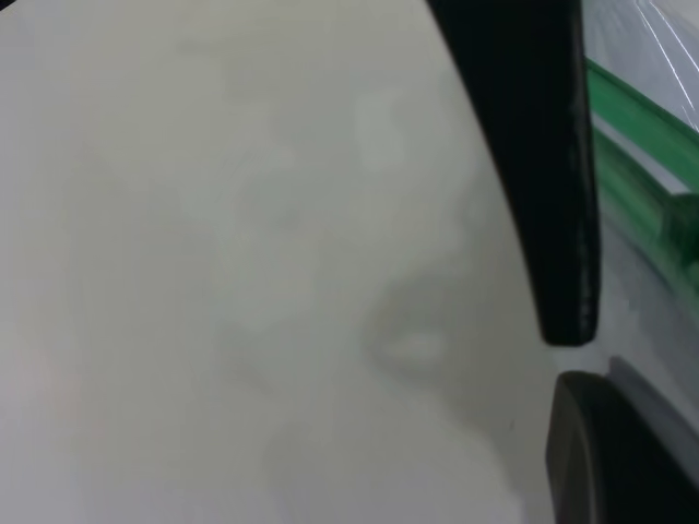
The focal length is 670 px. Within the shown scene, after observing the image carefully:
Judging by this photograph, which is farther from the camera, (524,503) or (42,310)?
(42,310)

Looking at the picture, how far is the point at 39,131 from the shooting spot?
17.41 inches

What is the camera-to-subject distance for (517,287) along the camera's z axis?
0.308 m

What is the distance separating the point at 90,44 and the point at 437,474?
377 mm

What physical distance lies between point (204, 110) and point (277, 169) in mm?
73

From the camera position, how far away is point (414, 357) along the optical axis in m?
0.306

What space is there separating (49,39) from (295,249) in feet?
0.914

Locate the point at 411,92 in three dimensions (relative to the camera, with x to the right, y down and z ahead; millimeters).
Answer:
(30, -99, 372)

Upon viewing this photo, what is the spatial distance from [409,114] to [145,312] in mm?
177

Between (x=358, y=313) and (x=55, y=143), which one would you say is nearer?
(x=358, y=313)

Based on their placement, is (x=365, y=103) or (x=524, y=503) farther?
(x=365, y=103)

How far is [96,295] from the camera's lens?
37.0cm

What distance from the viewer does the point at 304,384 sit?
0.314m

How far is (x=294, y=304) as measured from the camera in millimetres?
334

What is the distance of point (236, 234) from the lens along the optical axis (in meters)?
0.363

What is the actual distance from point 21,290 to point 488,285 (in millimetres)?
263

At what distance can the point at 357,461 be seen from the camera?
292mm

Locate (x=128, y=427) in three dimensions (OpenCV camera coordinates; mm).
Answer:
(-112, 77, 329)

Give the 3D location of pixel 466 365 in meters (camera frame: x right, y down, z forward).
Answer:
(0.049, 0.042, 0.298)

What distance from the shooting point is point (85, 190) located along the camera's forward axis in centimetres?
40.7

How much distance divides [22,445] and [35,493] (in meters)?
0.027
